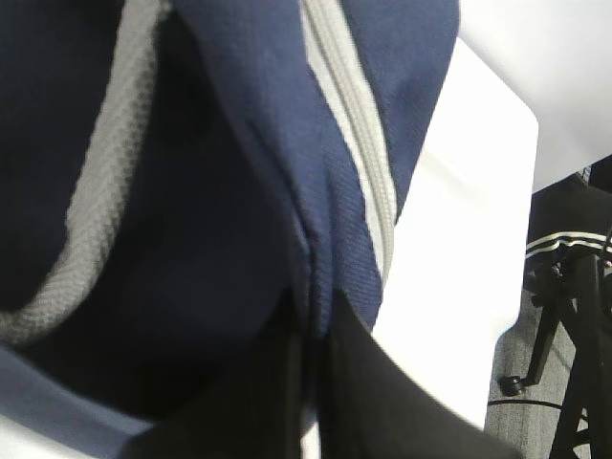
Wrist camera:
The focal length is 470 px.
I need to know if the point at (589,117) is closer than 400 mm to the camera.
No.
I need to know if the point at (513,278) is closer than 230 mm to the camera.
No.
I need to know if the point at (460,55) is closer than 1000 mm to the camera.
Yes.
